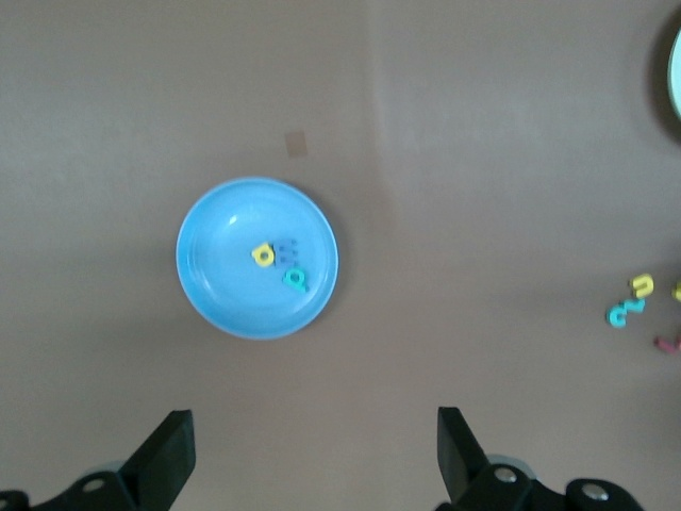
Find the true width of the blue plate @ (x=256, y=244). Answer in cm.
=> 19.7 cm
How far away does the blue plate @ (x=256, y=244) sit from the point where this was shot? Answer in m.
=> 0.517 m
